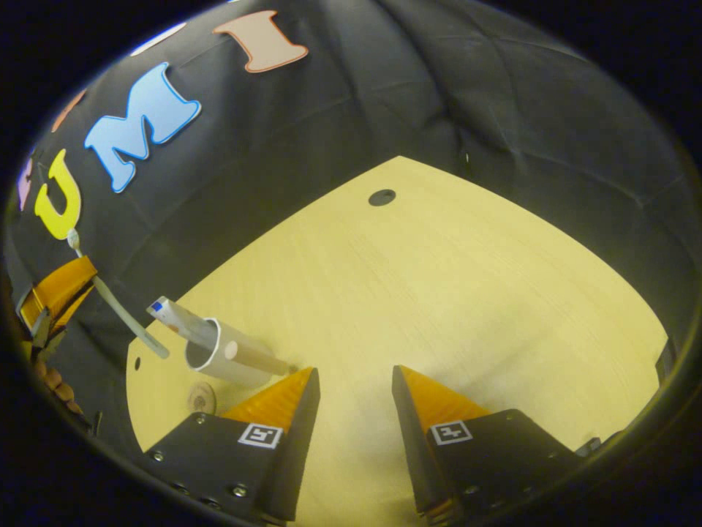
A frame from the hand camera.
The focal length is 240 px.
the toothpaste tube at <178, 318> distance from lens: 0.21 m
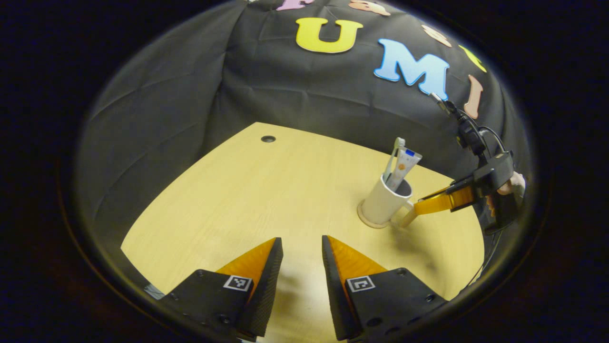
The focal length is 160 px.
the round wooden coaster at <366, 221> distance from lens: 0.33 m
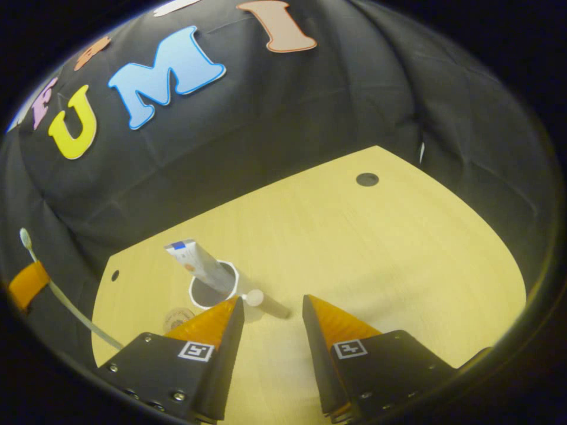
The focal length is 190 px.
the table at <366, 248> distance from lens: 0.30 m
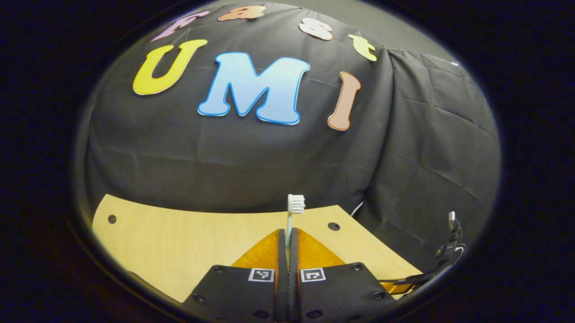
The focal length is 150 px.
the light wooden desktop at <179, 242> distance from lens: 0.28 m
